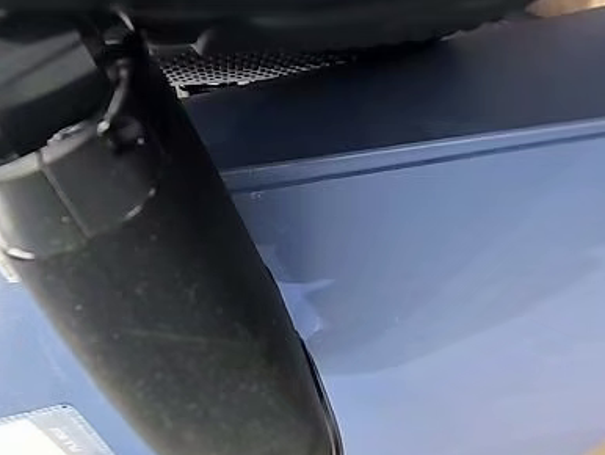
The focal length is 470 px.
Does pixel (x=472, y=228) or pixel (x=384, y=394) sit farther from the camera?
pixel (x=384, y=394)

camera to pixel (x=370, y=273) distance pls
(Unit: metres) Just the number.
0.110

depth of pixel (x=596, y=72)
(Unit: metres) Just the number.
0.107

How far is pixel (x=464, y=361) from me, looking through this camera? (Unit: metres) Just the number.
0.145

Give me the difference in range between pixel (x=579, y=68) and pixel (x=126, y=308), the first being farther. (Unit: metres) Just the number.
0.049

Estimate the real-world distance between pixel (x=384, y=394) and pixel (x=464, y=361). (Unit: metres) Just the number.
0.024

